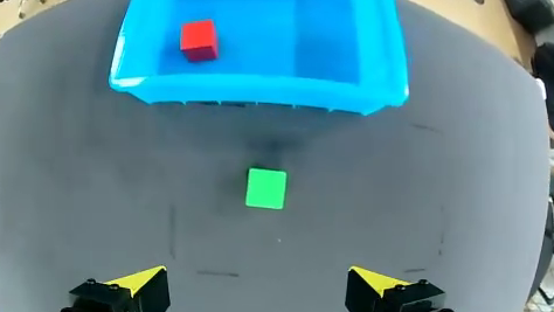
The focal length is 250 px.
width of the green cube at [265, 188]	1.2 inches
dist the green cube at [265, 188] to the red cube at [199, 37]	5.7 inches
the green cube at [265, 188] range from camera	7.7 inches
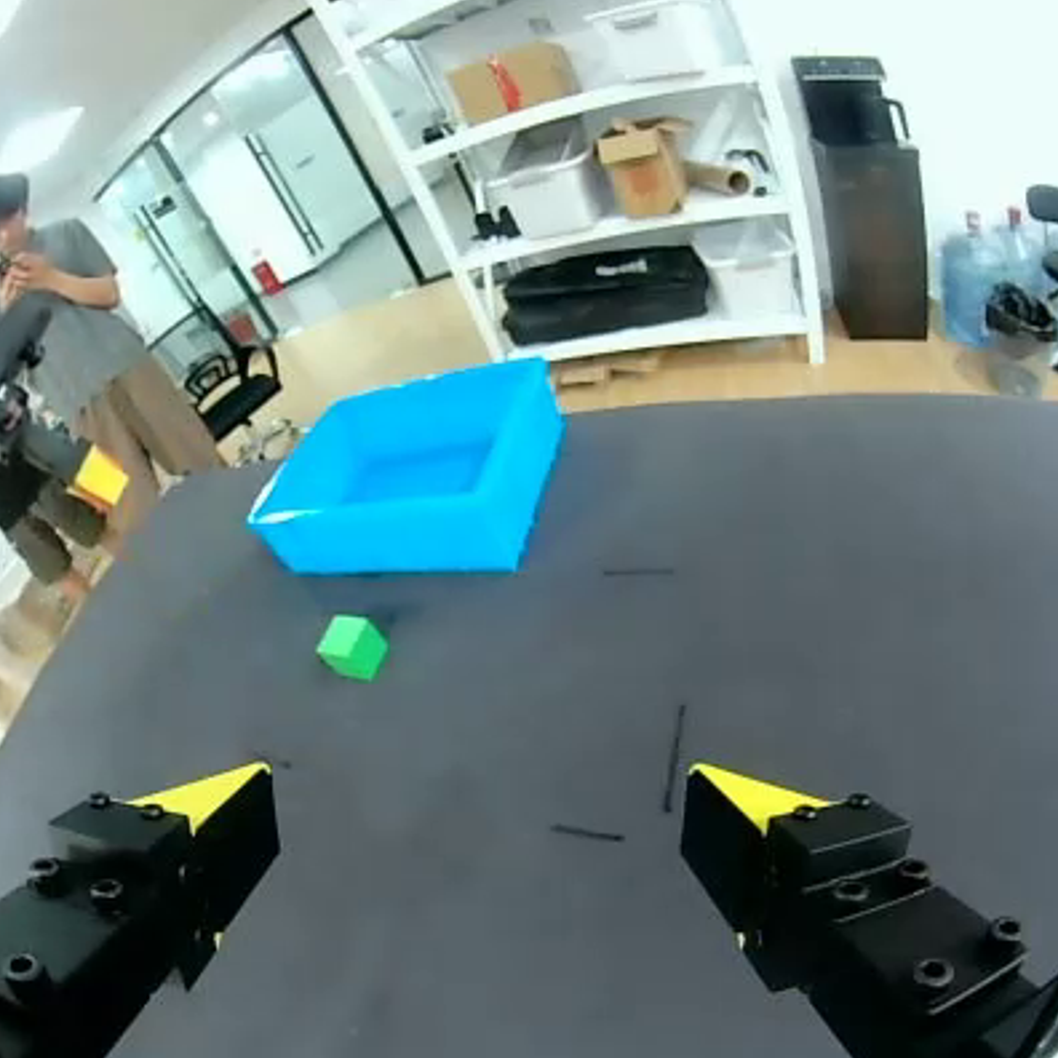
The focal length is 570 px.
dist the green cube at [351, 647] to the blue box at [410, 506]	3.9 inches
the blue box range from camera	14.1 inches
